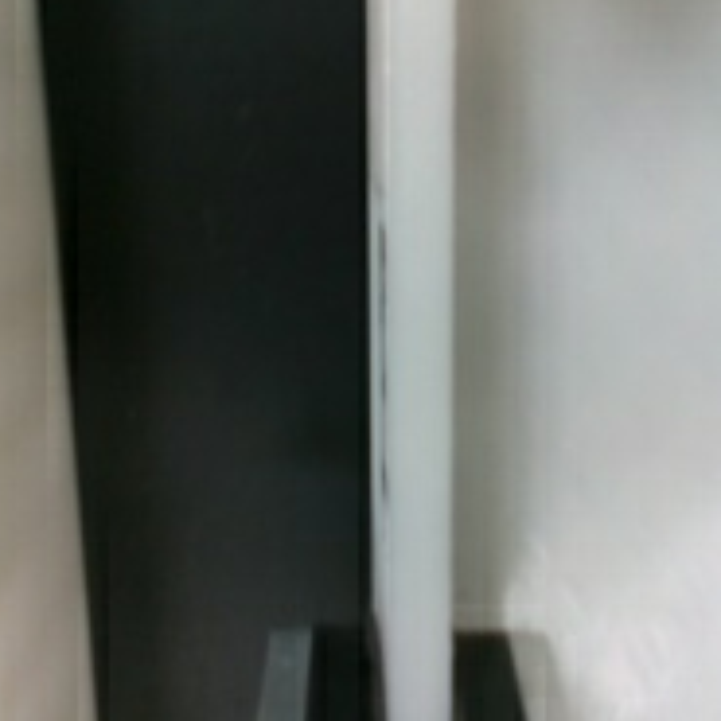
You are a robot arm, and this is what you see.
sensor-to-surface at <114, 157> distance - 9.9 centimetres
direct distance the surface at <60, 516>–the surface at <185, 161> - 3.7 centimetres
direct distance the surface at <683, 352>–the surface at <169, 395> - 8.9 centimetres
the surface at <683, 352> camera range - 10.8 centimetres
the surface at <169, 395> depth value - 10.4 centimetres
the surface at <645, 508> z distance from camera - 11.1 centimetres
